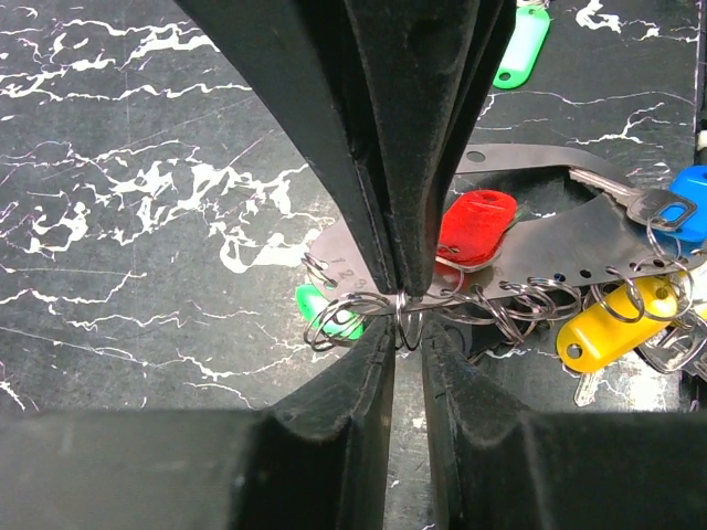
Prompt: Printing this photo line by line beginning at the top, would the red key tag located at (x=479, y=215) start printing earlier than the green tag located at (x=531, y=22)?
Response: no

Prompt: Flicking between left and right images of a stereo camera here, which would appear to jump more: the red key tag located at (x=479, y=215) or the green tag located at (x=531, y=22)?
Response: the red key tag

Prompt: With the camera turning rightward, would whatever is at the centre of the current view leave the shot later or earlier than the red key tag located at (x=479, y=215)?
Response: earlier

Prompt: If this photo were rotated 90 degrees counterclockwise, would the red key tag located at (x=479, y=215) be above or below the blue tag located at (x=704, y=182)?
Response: below

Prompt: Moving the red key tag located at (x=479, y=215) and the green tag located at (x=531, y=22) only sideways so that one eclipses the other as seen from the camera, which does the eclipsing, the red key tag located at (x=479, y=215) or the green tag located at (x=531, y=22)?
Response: the red key tag

